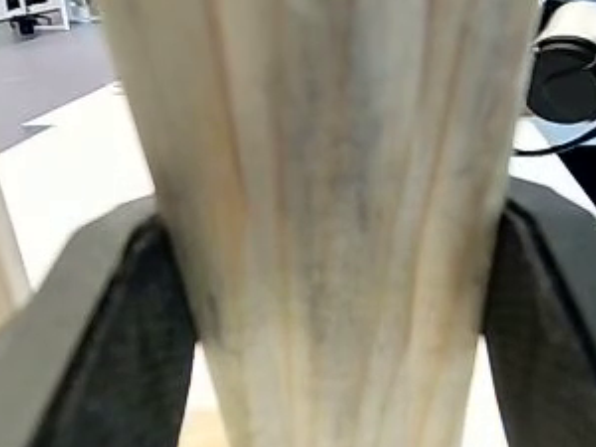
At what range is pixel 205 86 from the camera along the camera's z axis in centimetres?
6.4

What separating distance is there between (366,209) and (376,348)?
22mm

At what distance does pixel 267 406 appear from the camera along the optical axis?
91 millimetres

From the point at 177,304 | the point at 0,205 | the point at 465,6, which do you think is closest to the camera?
the point at 465,6

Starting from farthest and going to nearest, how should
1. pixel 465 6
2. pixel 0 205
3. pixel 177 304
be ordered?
pixel 0 205
pixel 177 304
pixel 465 6

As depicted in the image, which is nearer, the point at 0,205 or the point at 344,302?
the point at 344,302

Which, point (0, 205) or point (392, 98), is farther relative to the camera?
point (0, 205)

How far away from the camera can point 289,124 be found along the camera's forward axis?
0.065 metres

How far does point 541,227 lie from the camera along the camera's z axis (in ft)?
0.235

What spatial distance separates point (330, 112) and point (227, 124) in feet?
0.038

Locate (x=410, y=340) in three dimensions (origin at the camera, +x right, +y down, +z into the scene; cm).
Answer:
(1.5, 1.6, 8.3)

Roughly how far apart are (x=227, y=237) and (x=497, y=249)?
0.114 feet

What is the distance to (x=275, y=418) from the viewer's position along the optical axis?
0.303ft

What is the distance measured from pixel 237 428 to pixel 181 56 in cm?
6.0

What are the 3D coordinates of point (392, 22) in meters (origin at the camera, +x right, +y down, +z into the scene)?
(0.010, -0.020, 0.059)

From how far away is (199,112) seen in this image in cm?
6.6

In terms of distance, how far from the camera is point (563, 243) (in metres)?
0.069

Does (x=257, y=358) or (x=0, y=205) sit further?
(x=0, y=205)

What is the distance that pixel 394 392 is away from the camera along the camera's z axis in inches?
3.46

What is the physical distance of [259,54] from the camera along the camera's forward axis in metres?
0.061

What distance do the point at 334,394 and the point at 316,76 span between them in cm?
4.7

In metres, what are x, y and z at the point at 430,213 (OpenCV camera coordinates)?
(0.016, -0.001, 0.072)
